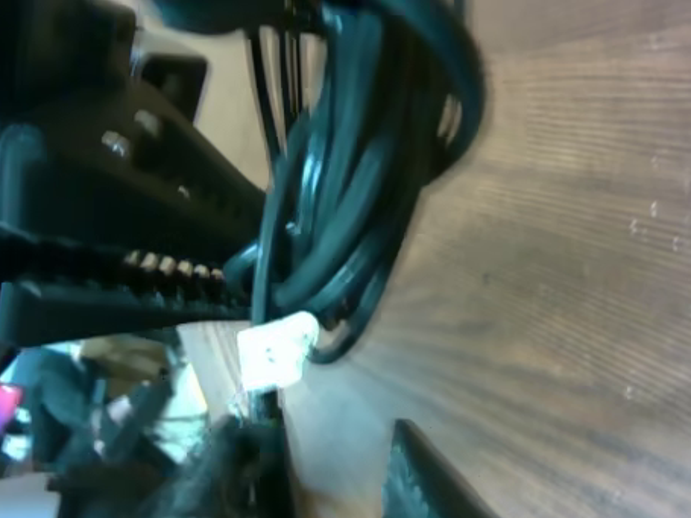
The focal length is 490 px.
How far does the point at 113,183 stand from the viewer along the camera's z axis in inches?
3.78

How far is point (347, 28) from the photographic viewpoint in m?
0.084

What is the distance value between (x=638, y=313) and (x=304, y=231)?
17.7 centimetres

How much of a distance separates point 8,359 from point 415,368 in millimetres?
241

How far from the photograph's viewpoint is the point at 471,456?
260 millimetres

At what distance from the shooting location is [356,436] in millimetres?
346

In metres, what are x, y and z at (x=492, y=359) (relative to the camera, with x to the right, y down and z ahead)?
(0.079, 0.054, 0.267)

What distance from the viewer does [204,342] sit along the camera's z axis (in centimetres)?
69.7

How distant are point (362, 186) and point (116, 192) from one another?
0.163 ft

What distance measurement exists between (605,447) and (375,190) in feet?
0.589

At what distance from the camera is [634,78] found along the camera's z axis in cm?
24.7

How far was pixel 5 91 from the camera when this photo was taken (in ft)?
0.314

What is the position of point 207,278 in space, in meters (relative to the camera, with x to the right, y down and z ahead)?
(-0.036, 0.005, 0.127)

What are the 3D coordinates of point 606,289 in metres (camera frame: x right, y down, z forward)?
(0.118, 0.014, 0.226)

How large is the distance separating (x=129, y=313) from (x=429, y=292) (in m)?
0.238

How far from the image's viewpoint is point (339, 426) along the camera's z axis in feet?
1.199

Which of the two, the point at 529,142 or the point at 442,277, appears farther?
the point at 442,277

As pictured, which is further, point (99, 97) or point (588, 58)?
point (588, 58)

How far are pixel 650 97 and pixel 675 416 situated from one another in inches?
5.72

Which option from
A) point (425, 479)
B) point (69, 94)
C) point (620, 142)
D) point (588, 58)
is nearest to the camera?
point (425, 479)

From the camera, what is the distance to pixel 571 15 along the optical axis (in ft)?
0.969

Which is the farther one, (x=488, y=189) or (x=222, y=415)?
(x=222, y=415)

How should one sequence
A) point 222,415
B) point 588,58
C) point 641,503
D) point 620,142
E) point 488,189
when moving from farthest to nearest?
point 222,415 → point 488,189 → point 588,58 → point 620,142 → point 641,503
